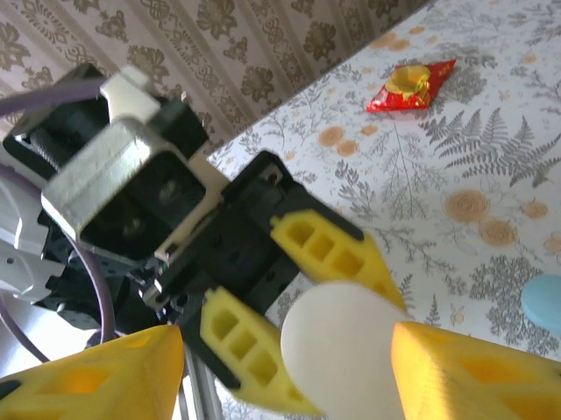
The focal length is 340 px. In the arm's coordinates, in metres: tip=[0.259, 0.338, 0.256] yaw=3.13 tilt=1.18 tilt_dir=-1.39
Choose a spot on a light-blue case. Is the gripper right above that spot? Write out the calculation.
Light-blue case: at (543, 297)
Spot straight below the gripper: (322, 366)
Error right in the picture ≈ 0.116 m
Error up in the picture ≈ 0.077 m
Picture right, in the arm's axes = (cos(yaw), sin(yaw)) = (cos(3.13), sin(3.13)) = (-1.000, 0.012)
Picture up, in the arm's axes = (-sin(yaw), cos(yaw)) = (-0.012, -1.000)
Move = error right * picture right + error up * picture up = 0.116 * (-1.000, 0.012) + 0.077 * (-0.012, -1.000) = (-0.117, -0.076) m
New position = tip + move = (0.259, 0.338) + (-0.117, -0.076) = (0.142, 0.262) m
Length of the move = sqrt((-0.117)^2 + (-0.076)^2) = 0.140 m
Lined up (within 0.02 m)? 0.140 >= 0.02, so no
